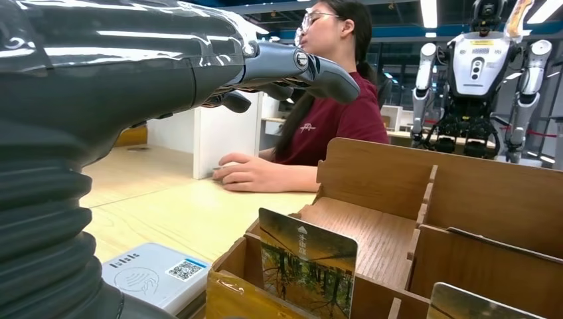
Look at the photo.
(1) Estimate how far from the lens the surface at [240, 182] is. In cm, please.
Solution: 54.3 cm
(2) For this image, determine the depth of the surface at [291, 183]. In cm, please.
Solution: 55.9 cm
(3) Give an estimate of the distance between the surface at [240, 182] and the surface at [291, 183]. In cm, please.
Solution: 9.9 cm
